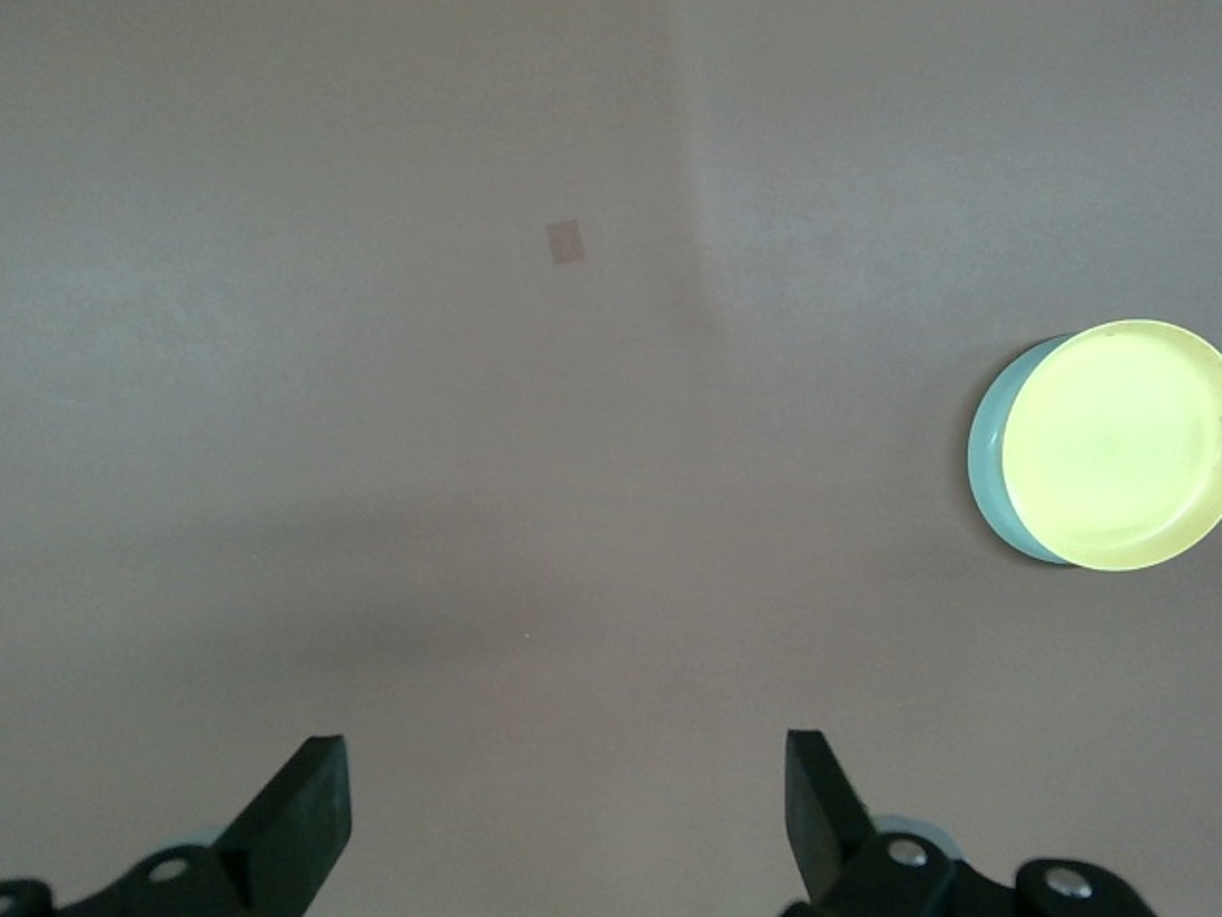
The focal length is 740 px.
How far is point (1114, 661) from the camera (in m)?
0.60
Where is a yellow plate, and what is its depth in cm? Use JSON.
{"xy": [1114, 428], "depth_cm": 55.6}
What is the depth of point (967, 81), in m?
0.53
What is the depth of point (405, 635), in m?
0.59
